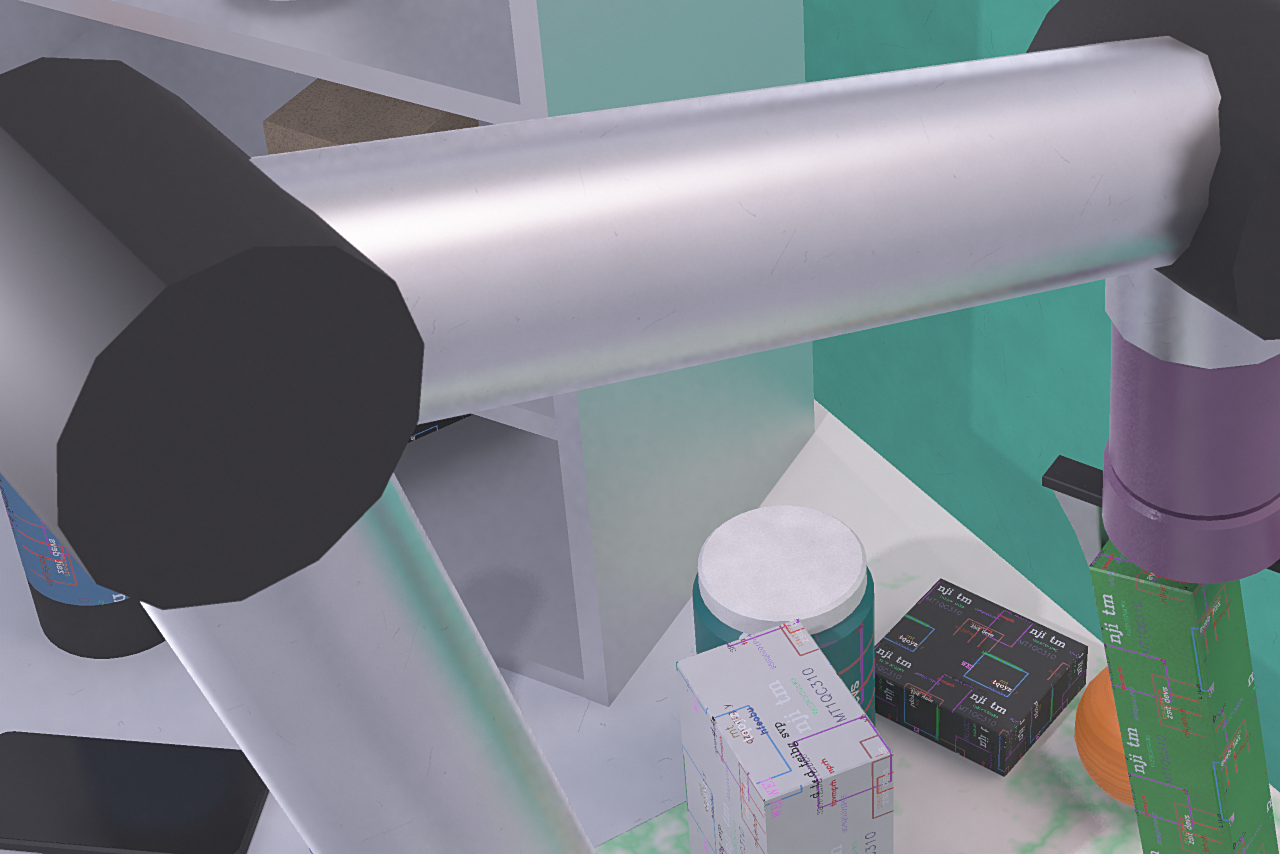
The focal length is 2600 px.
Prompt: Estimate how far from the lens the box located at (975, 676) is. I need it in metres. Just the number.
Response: 1.3

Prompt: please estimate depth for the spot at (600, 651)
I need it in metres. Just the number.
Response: 1.3

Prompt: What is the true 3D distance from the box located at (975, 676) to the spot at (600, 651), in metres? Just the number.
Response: 0.2

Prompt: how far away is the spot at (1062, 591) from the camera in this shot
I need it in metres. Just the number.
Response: 1.8

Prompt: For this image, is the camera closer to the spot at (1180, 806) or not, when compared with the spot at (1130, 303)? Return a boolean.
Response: False

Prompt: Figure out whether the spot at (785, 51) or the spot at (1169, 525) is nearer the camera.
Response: spot at (1169, 525)

